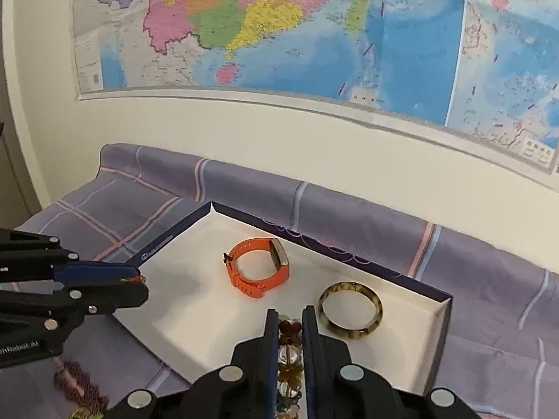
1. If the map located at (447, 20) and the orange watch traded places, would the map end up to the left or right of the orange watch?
left
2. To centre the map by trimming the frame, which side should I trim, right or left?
left
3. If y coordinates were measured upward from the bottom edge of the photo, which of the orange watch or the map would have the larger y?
the map
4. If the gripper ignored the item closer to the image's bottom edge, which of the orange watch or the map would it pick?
the map
